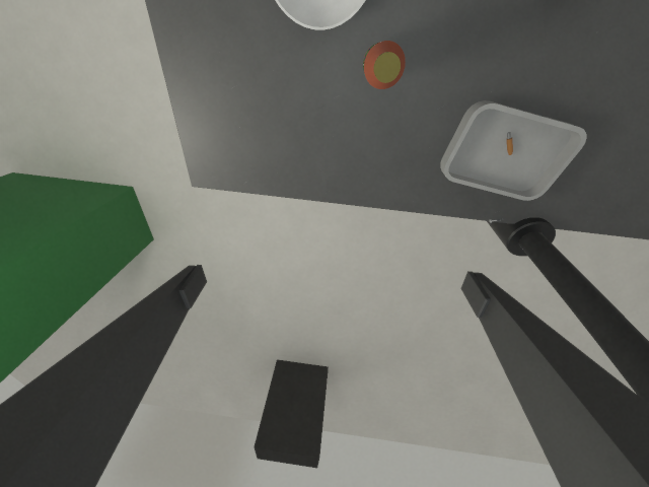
Any idea how far the tray @ (526, 159) is from the spot at pixel (518, 53)? In centimeters, please. Roughly is fine. Spell it out. -> Seventeen centimetres
what depth is the plug @ (509, 143) at
In centimeters, please. Roughly is fine. Spell it out. -> Forty-five centimetres
Let me know the depth of the tray @ (526, 159). In centimeters, please. Roughly is fine. Spell it out. -> Forty-seven centimetres
Give me the depth of the spot at pixel (102, 174). In centimeters, please. Roughly is fine. Spell it out. -> One hundred sixty-three centimetres
How far away does the spot at pixel (518, 53) sit from the point where this was shot? In centimeters, please. Roughly is fine. Spell it out. -> Thirty-nine centimetres
